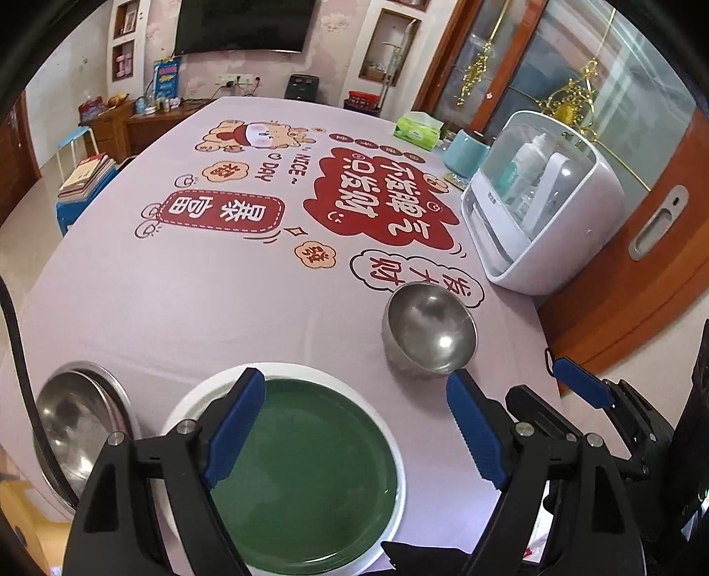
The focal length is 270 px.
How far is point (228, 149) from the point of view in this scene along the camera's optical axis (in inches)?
18.72

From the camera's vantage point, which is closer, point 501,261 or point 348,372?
point 348,372

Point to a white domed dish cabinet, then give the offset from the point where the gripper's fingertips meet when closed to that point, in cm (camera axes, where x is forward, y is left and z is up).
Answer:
(540, 204), offset (18.0, -27.4, 17.6)

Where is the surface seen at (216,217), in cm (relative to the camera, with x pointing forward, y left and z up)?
(35.7, 20.3, 12.4)

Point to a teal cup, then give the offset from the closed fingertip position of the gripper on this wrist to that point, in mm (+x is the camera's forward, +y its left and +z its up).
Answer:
[465,153], offset (492, -310, 439)

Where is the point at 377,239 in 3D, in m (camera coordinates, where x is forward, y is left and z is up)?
(0.413, -0.038, 0.095)

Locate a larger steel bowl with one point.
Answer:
(79, 425)

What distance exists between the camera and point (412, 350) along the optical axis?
284 mm

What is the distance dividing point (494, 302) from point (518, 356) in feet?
0.33

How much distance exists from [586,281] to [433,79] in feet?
4.63

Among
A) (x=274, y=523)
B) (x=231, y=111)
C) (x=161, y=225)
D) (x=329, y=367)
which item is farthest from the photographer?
(x=231, y=111)

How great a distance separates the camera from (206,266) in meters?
0.31

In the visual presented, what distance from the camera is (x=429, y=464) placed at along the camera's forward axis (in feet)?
0.79

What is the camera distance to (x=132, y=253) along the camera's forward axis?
28.3 centimetres

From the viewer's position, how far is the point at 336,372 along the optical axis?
0.28m

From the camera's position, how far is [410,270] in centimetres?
39.3

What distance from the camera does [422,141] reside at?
27.90 inches

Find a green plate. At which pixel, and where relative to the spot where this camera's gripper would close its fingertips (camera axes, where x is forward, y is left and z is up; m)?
(305, 479), offset (0.051, 0.037, -0.107)

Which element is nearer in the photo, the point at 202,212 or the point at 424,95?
the point at 202,212

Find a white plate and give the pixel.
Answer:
(208, 389)

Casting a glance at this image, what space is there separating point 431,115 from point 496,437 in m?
1.64

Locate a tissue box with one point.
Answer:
(419, 130)

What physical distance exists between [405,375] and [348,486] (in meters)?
0.15
